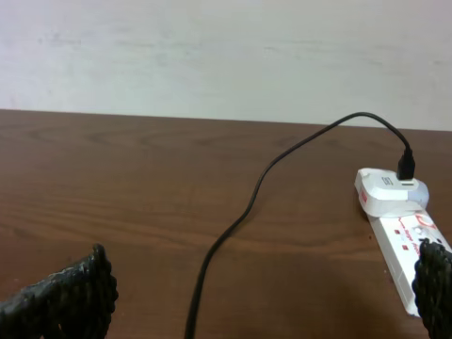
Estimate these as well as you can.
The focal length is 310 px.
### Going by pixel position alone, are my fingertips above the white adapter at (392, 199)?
no

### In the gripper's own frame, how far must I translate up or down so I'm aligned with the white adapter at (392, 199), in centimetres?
down: 9.1

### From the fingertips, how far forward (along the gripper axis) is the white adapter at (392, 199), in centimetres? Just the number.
20.7

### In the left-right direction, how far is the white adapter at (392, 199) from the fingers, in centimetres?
right: 13.8

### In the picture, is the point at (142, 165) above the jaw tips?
yes

